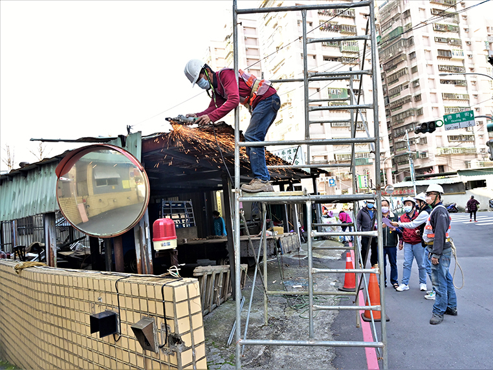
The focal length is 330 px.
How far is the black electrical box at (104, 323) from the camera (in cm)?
267.0
